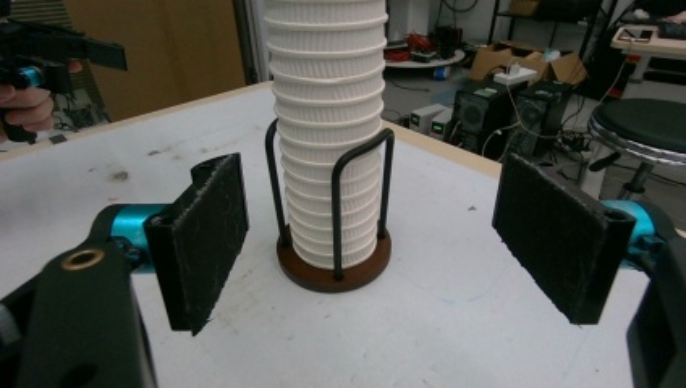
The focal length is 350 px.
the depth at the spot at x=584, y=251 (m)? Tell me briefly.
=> It's roughly 0.07 metres from the lens.
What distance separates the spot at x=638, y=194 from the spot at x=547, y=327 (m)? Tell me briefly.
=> roughly 0.99 metres
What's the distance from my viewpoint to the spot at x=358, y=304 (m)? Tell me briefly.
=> Close to 0.29 metres.
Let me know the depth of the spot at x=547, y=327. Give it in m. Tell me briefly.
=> Around 0.27 metres.
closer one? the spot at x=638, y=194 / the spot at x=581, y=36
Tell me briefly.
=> I'd say the spot at x=638, y=194.
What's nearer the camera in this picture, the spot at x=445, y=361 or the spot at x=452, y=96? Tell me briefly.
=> Should be the spot at x=445, y=361.
